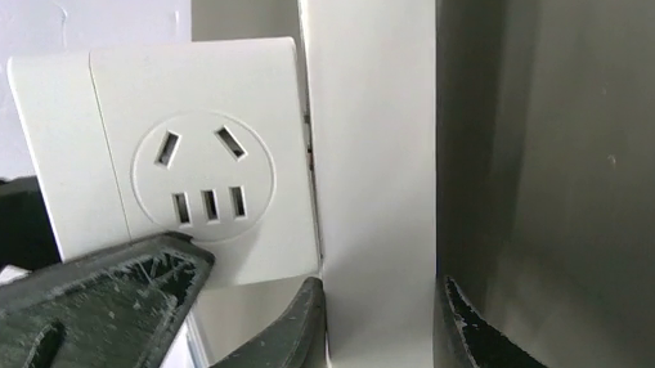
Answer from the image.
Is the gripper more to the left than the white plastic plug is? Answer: No
